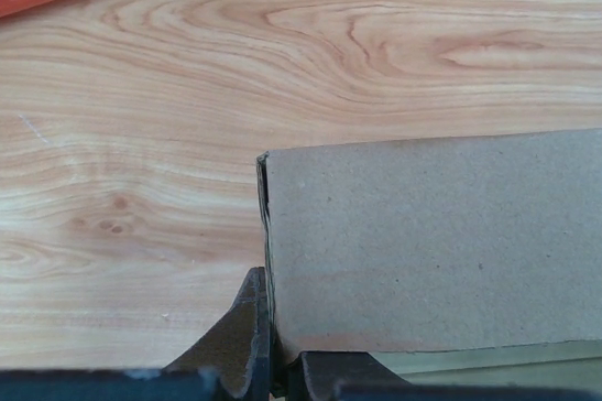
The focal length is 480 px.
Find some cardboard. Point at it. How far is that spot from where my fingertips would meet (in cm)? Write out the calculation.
Where the fingertips would meet: pixel (278, 280), depth ≈ 14.9 cm
Cardboard: pixel (455, 242), depth ≈ 9.6 cm
Forward = object depth - fingertip depth = 9.6 - 14.9 = -5.3 cm
Right of the fingertips ≈ 3.6 cm
Down from the fingertips ≈ -1.4 cm
Straight-line distance = √(forward² + right² + down²) = √((-5.3)² + 3.6² + (-1.4)²) = 6.6 cm
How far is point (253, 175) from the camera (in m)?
0.203
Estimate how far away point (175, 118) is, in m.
0.210
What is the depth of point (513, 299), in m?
0.092
